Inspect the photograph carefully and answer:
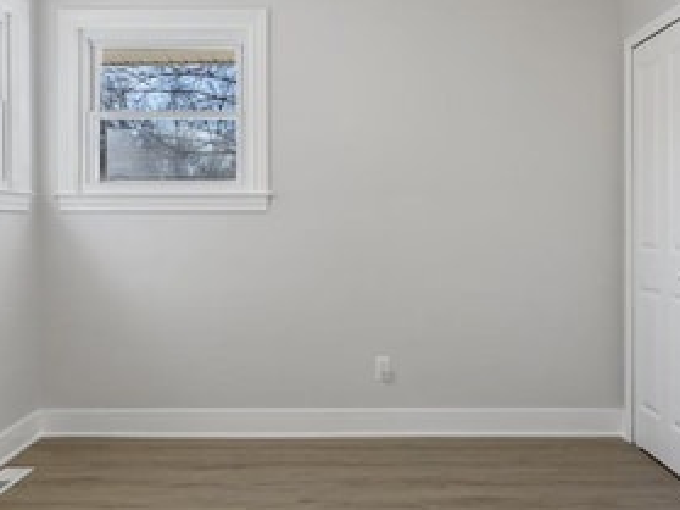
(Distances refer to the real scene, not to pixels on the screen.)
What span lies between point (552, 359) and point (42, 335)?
2.76 meters

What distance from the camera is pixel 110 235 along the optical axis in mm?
3908

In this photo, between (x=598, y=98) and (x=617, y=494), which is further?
(x=598, y=98)

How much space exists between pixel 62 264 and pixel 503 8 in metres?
2.76

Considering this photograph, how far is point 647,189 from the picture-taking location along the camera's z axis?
11.7ft

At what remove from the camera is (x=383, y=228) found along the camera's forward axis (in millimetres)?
3906

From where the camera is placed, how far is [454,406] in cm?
394

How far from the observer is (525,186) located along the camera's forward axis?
389cm

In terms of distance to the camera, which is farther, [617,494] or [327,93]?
[327,93]

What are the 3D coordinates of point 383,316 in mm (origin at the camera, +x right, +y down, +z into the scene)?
(238, 324, 3930)

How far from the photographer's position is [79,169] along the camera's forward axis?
12.8 ft

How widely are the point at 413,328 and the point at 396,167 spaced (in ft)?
2.87

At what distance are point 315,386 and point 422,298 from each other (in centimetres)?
75

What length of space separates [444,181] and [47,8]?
2.35 m

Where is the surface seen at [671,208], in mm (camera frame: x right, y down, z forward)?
(1527, -218, 3312)

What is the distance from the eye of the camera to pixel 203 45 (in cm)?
395

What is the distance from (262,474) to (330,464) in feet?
1.11

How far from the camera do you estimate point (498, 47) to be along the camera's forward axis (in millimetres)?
3847

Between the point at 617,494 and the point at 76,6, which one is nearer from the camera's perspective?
the point at 617,494

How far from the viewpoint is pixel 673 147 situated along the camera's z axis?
327 centimetres

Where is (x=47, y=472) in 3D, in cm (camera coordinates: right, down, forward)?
(-136, 100, 342)
